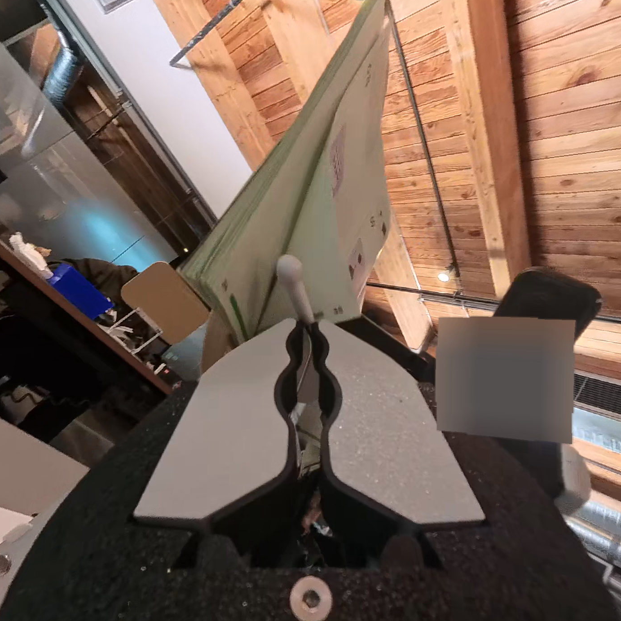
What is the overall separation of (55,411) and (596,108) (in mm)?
3308

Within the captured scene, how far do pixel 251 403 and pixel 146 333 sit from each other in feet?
6.055

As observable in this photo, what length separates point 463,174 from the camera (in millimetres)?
2990

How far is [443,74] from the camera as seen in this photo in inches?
102.66

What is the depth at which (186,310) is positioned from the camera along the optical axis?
1620 millimetres

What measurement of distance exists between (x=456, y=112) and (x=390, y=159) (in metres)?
0.705

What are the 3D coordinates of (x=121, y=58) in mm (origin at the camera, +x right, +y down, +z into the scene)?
(-1587, -2062, 3257)

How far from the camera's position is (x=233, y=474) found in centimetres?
6.8

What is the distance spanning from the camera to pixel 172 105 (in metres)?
3.550

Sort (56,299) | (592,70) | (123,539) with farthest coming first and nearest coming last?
(592,70)
(56,299)
(123,539)

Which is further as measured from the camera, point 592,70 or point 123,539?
point 592,70

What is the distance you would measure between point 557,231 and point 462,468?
3325 mm

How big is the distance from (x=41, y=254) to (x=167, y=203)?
235.3 cm

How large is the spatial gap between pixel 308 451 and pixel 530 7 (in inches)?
109.93

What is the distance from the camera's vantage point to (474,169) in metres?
2.481

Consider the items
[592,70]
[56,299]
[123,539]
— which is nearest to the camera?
[123,539]

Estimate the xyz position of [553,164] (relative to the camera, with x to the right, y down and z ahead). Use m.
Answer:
(1.593, -0.931, 2.518)

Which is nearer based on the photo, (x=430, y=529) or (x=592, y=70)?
(x=430, y=529)

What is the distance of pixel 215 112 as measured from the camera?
379.4 cm

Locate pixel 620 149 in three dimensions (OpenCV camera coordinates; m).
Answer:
(1.797, -0.912, 2.245)

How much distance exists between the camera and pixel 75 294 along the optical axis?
143.7 centimetres

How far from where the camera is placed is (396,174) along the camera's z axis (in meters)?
3.408
